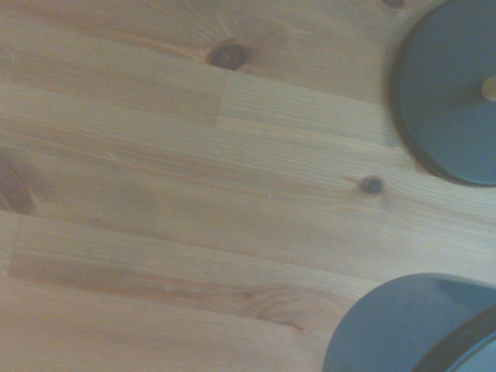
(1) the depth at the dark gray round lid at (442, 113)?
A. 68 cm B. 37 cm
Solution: B
